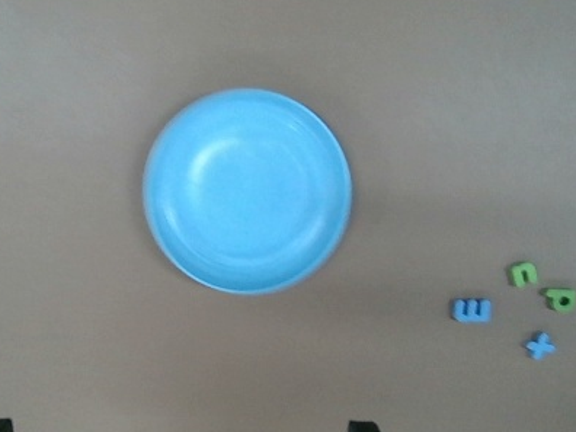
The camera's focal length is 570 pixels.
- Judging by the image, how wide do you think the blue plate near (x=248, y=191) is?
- about 20.2 centimetres
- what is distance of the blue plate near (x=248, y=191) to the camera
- about 57.1 centimetres
